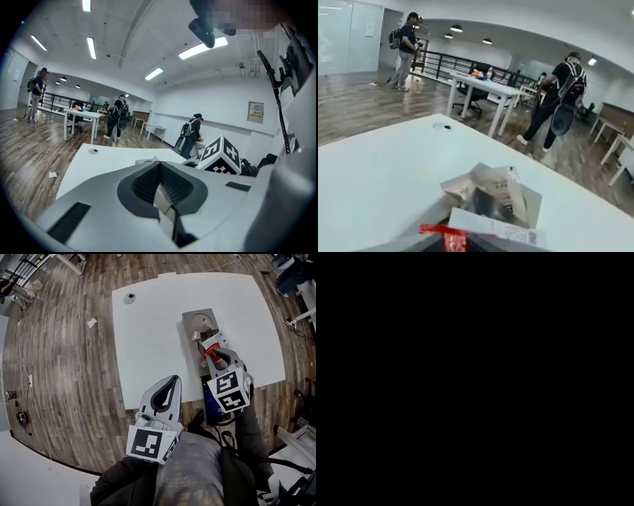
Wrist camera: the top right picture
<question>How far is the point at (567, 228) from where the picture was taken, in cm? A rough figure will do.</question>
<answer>26 cm.</answer>
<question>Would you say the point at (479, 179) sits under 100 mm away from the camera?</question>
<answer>No.</answer>
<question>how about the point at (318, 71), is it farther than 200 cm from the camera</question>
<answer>Yes.</answer>
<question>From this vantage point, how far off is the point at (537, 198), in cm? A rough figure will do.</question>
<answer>22 cm.</answer>
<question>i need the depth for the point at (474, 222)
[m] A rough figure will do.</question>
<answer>0.12 m.</answer>
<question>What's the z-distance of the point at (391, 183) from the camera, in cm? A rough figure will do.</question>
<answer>24 cm.</answer>
